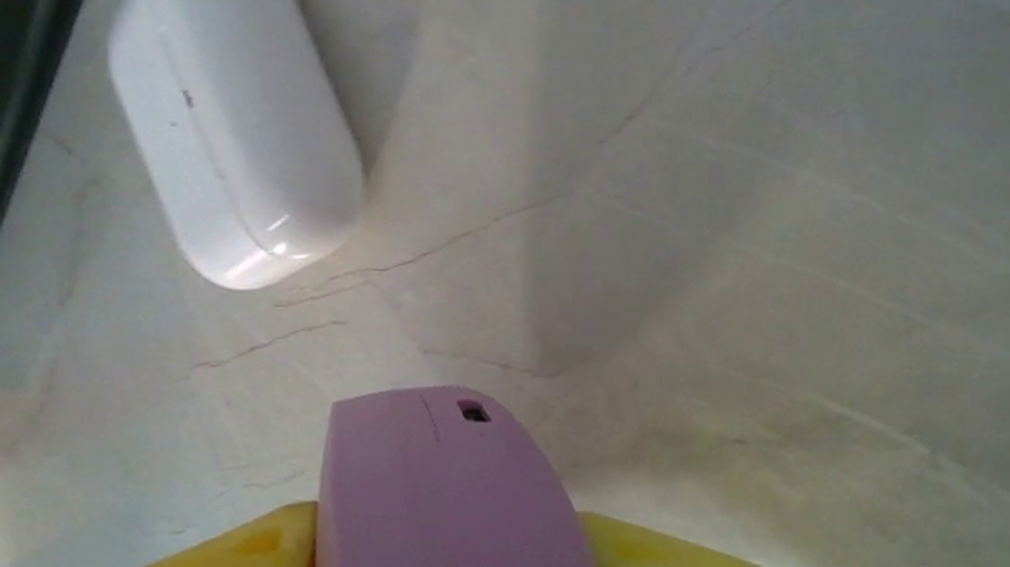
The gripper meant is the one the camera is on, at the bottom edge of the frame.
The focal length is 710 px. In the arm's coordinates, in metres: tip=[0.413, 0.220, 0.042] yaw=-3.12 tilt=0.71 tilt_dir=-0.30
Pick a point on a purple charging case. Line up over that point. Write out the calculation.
Purple charging case: at (459, 540)
Where the gripper would land: (555, 467)
Error right in the image ≈ 0.013 m, after correcting for the viewing angle (in raw pixels, the point is left of the landing spot)
Error up in the image ≈ 0.015 m, after correcting for the viewing angle (in raw pixels, the point is below the landing spot)
Image right, in the arm's axes = (cos(yaw), sin(yaw)) = (cos(-3.12), sin(-3.12)) = (-1.000, -0.022)
Image up, in the arm's axes = (-sin(yaw), cos(yaw)) = (0.022, -1.000)
Move = error right · image right + error up · image up = 0.013 · (-1.000, -0.022) + 0.015 · (0.022, -1.000) = (-0.013, -0.015) m
New position = tip + move = (0.413, 0.220) + (-0.013, -0.015) = (0.400, 0.205) m
Distance to move = √((-0.013)² + (-0.015)²) = 0.01985 m
Lined up before moving (within 0.02 m)? 0.01985 < 0.02, so yes
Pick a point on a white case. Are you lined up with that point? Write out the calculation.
White case: at (232, 107)
Where the gripper would land: (555, 467)
Error right in the image ≈ -0.045 m
Error up in the image ≈ 0.056 m
Image right, in the arm's axes = (cos(yaw), sin(yaw)) = (cos(-3.12), sin(-3.12)) = (-1.000, -0.022)
Image up, in the arm's axes = (-sin(yaw), cos(yaw)) = (0.022, -1.000)
Move = error right · image right + error up · image up = -0.045 · (-1.000, -0.022) + 0.056 · (0.022, -1.000) = (0.046, -0.055) m
New position = tip + move = (0.413, 0.220) + (0.046, -0.055) = (0.459, 0.165) m
Distance to move = √(0.046² + (-0.055)²) = 0.072 m
Lined up (within 0.02 m)? 0.072 ≥ 0.02, so no
